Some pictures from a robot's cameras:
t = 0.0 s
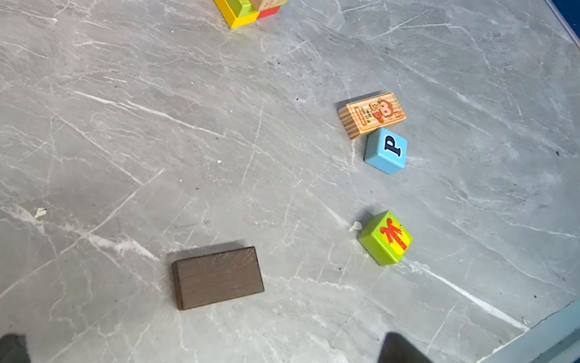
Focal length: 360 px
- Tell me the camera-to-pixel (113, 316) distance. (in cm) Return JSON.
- {"result_cm": 22.5}
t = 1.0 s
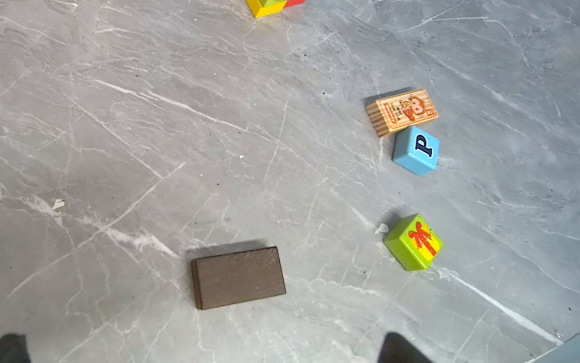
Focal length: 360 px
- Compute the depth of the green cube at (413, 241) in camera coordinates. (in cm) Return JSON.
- {"result_cm": 31.0}
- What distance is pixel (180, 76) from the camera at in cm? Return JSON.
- {"result_cm": 27.9}
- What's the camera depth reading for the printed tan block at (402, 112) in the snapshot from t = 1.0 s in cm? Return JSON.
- {"result_cm": 35.2}
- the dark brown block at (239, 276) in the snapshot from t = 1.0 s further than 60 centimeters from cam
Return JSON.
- {"result": false}
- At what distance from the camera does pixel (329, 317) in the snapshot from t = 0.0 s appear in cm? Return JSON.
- {"result_cm": 29.8}
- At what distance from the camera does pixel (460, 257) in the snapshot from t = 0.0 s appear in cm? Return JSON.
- {"result_cm": 37.7}
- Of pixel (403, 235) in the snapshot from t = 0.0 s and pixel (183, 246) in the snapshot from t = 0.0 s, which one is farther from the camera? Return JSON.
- {"result": "pixel (403, 235) in the snapshot from t = 0.0 s"}
